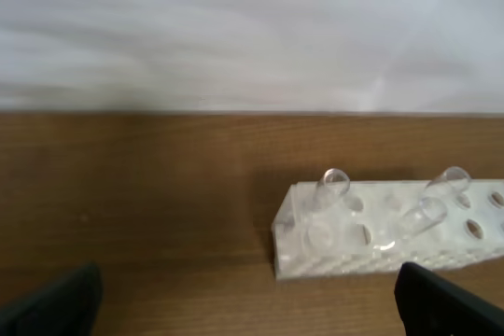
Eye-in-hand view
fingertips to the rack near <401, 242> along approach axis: 10.7 centimeters
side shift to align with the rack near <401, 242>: right: 11.1 centimeters
